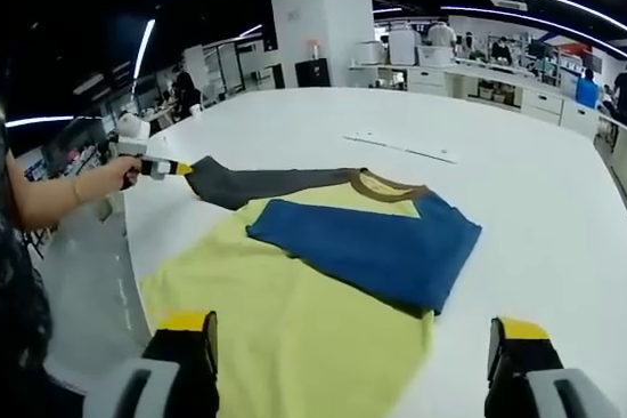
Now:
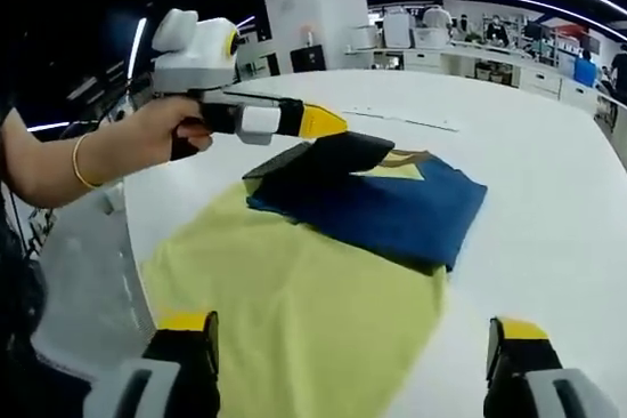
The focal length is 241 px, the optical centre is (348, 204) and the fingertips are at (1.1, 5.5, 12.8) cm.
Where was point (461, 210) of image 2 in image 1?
[454, 252]
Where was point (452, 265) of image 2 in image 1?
[440, 309]
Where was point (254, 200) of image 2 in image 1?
[254, 229]
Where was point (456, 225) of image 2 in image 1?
[448, 267]
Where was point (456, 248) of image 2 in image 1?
[446, 292]
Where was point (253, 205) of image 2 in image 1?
[252, 234]
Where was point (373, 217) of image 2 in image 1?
[367, 255]
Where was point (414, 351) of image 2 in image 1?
[400, 388]
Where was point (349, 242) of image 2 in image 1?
[342, 280]
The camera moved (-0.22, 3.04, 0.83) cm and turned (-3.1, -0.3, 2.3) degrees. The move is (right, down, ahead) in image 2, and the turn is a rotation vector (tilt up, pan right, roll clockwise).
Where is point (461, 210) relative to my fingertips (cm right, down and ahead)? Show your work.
Same point in image 1: (454, 252)
Lens distortion: too large to triangulate
Depth ≈ 25.7 cm
Right of the camera ≈ 12.9 cm
Down from the camera ≈ 0.8 cm
Offset = (right, down, depth) - fingertips = (12.9, 0.8, 25.7) - (1.1, 5.5, 12.8) = (11.8, -4.7, 12.9) cm
If I closed now, would that point be between the fingertips? no
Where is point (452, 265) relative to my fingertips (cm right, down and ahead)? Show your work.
Same point in image 1: (440, 309)
Lens distortion: too large to triangulate
Depth ≈ 20.6 cm
Right of the camera ≈ 9.6 cm
Down from the camera ≈ 5.7 cm
Offset = (right, down, depth) - fingertips = (9.6, 5.7, 20.6) - (1.1, 5.5, 12.8) = (8.5, 0.2, 7.8) cm
If I closed now, would that point be between the fingertips? no
